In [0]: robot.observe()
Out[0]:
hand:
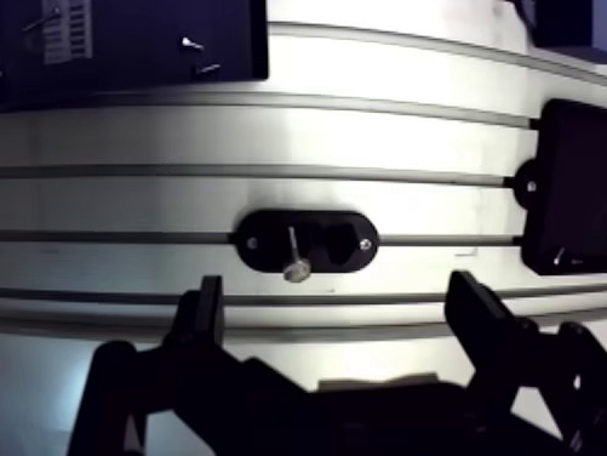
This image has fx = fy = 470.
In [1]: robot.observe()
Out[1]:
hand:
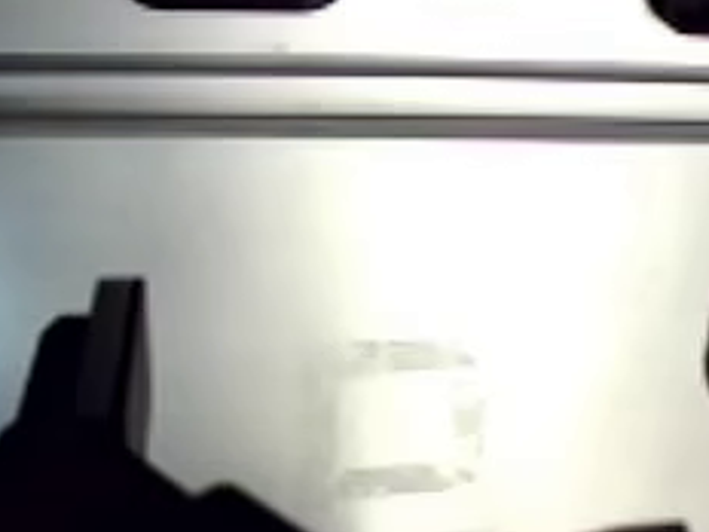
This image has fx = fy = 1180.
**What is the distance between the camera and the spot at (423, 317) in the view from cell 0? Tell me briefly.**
It's 380 mm away.

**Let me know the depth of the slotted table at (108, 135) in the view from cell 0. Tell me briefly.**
It's roughly 296 mm from the lens.

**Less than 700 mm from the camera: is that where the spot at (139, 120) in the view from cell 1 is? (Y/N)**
Y

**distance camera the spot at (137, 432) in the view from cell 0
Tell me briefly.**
Roughly 99 mm from the viewpoint.

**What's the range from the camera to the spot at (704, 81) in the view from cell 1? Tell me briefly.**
Roughly 554 mm from the viewpoint.

